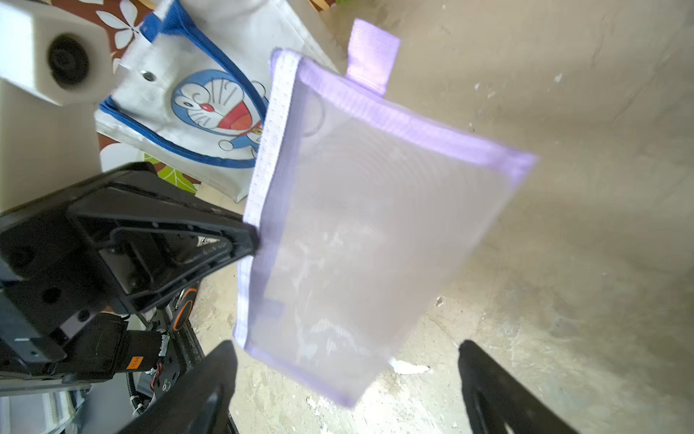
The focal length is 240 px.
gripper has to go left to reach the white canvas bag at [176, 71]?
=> yes
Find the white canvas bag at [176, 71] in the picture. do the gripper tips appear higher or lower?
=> lower
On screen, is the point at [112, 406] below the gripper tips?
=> yes
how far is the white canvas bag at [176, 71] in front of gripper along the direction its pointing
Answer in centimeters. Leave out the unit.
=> 25
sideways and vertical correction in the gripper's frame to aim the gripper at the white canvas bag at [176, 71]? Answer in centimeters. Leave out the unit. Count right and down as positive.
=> -20, -10
